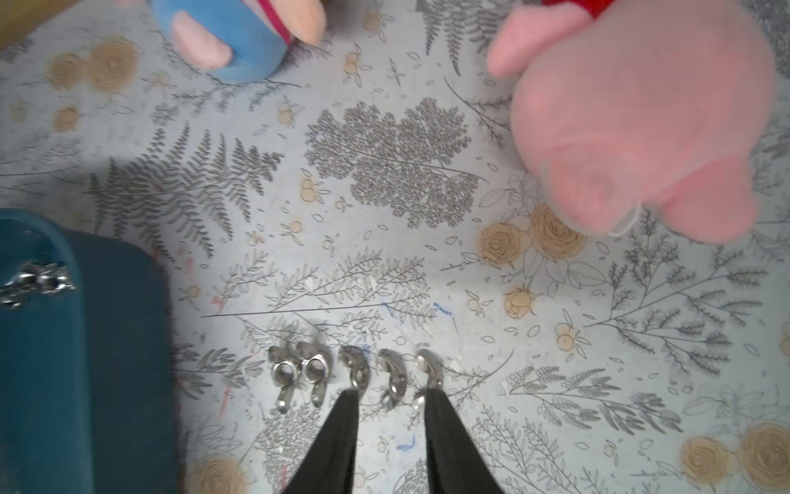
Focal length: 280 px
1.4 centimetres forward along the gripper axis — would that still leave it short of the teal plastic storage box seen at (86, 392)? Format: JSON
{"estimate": true}

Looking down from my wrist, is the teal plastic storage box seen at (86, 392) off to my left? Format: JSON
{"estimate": true}

